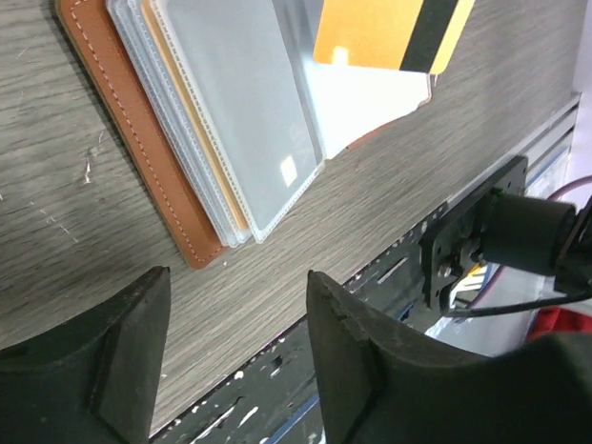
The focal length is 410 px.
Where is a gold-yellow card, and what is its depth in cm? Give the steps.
Pixel: (379, 33)
Edges: (316, 37), (459, 37)
Span in pixels = 459 - 316 = 143 px
Physical span ≈ 5.3 cm
Depth = focal length × physical span / span in pixels = 410 × 5.3 / 143 = 15.2 cm
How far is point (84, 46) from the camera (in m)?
0.115
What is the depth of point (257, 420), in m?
0.222
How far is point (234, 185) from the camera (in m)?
0.146
